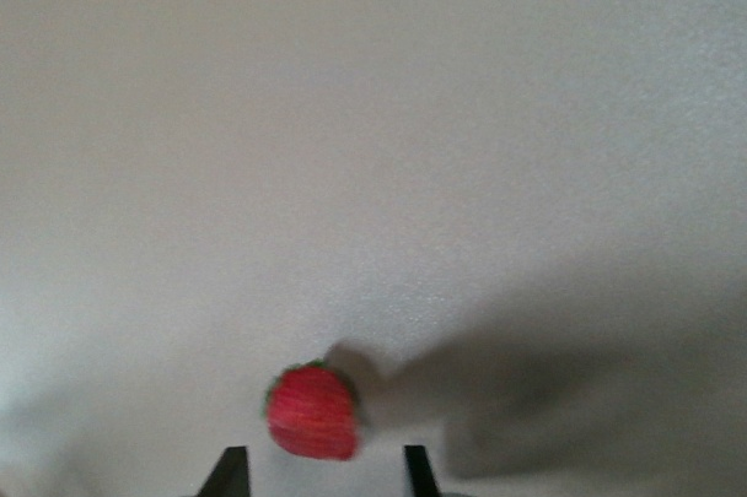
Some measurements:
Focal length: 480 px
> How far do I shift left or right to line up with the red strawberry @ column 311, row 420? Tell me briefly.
About 0.5 centimetres left.
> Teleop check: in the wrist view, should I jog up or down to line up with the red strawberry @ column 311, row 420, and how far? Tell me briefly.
Looks like 1.6 centimetres up.
